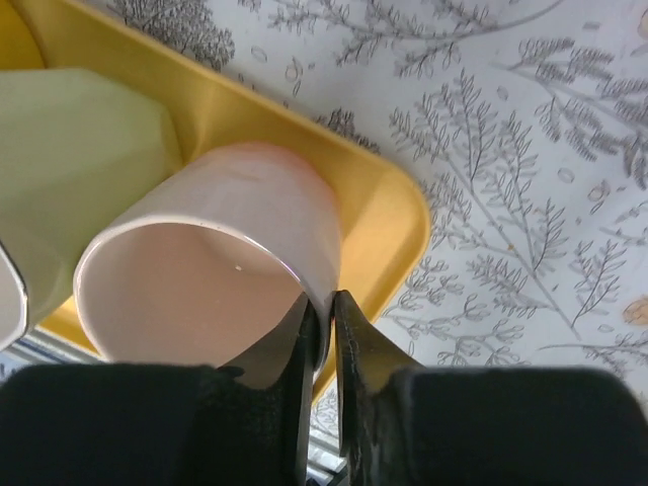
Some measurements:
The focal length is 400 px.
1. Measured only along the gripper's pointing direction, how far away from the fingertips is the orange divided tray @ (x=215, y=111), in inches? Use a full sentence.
Looking down the gripper's axis, the fingertips are behind the orange divided tray @ (x=215, y=111) by 3.5 inches.
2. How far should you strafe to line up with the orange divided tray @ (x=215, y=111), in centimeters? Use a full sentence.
Relative to the jaws, the side-to-side position of the orange divided tray @ (x=215, y=111) is 5.3 centimeters left.
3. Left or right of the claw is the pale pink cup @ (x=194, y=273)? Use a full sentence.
To center on the pale pink cup @ (x=194, y=273), the arm must translate left.
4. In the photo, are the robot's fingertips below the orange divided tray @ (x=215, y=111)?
Yes.
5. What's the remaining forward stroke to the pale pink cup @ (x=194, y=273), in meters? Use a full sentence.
The axial distance from the jaws to the pale pink cup @ (x=194, y=273) is 0.033 meters.
